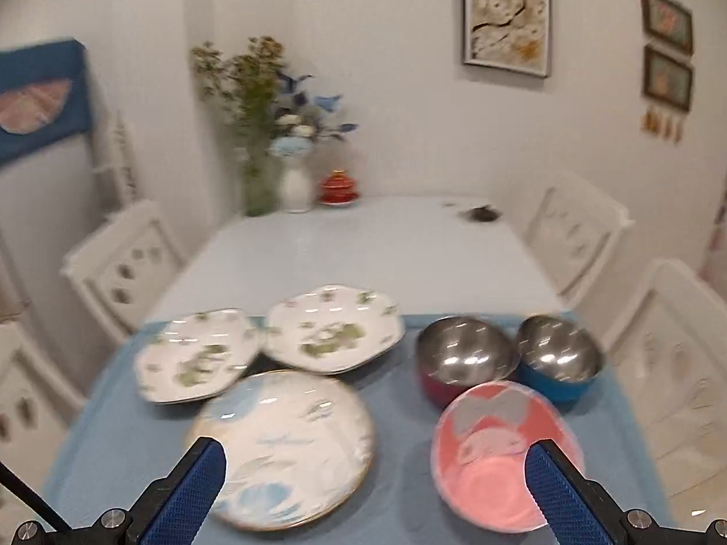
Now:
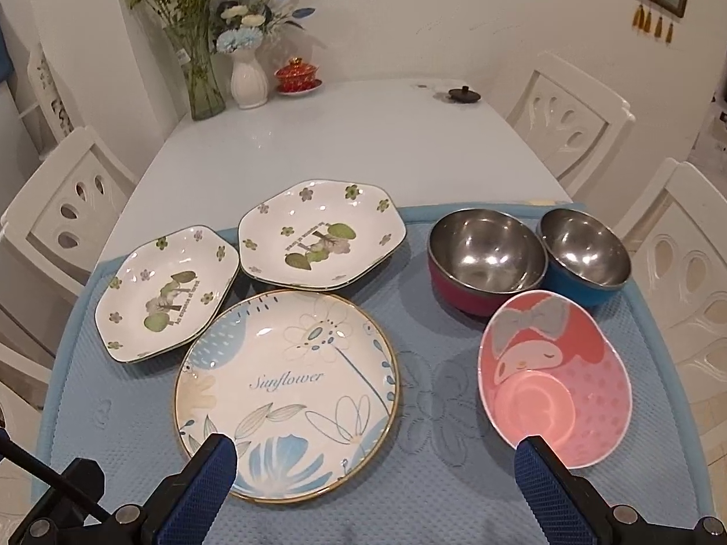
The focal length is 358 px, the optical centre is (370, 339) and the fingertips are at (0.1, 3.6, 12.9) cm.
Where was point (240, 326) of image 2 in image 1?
[254, 393]
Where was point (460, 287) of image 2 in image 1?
[439, 382]
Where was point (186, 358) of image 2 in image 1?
[205, 411]
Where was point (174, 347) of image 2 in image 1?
[198, 399]
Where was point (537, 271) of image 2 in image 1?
[508, 369]
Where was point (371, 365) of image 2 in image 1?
[353, 438]
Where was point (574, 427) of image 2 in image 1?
[530, 506]
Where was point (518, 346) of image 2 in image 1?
[481, 432]
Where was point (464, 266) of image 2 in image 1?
[447, 366]
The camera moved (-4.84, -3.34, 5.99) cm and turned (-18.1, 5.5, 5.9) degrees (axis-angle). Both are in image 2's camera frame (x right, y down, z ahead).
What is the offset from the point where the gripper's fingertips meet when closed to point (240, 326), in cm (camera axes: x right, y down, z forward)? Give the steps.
Same point in image 1: (254, 393)
Lens distortion: too large to triangulate
Depth by eye ~ 33.5 cm
Right of the camera ~ -12.7 cm
Down from the camera ~ -1.2 cm
Offset = (right, down, depth) - fingertips = (-12.7, -1.2, 33.5) - (0.1, 3.6, 12.9) = (-12.8, -4.8, 20.6) cm
Between the fingers? no
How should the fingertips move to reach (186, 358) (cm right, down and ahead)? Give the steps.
Same point in image 1: (205, 411)
Lens distortion: too large to triangulate
Depth by eye ~ 30.1 cm
Right of the camera ~ -17.1 cm
Down from the camera ~ 1.8 cm
Offset = (right, down, depth) - fingertips = (-17.1, 1.8, 30.1) - (0.1, 3.6, 12.9) = (-17.2, -1.8, 17.2) cm
Between the fingers? no
